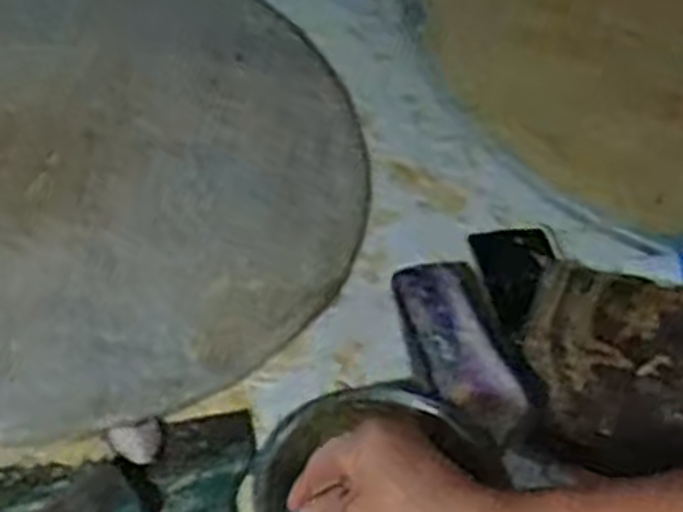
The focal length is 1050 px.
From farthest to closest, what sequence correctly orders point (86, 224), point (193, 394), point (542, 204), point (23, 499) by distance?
point (542, 204)
point (86, 224)
point (193, 394)
point (23, 499)

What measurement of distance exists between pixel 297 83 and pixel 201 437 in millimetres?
395

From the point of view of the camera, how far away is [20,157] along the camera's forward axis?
908mm

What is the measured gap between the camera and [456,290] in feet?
2.740

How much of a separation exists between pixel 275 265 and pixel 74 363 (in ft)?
0.628

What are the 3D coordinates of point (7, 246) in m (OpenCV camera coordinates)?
(-0.274, -0.009, 0.836)

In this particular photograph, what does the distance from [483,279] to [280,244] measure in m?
0.169

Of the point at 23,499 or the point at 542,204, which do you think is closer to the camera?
the point at 23,499

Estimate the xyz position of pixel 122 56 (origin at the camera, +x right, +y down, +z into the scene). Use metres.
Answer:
(-0.213, -0.194, 1.012)

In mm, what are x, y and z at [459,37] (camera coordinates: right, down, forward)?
(111, -209, 1042)

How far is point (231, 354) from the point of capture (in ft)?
2.612

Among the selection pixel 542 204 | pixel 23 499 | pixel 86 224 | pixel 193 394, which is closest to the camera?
pixel 23 499

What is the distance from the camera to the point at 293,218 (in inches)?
35.91

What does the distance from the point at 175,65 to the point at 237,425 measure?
400 mm

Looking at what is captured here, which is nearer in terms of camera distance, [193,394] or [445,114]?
[193,394]

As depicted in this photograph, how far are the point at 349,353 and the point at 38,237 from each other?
273 millimetres

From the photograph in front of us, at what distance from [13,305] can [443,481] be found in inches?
16.39

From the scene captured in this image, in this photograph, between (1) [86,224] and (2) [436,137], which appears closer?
(1) [86,224]

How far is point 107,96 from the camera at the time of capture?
0.998 metres

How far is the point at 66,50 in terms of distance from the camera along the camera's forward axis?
1.011 metres

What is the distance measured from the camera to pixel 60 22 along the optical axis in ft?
3.351

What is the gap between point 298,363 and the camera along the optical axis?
808 mm

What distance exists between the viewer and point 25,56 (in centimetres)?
100.4
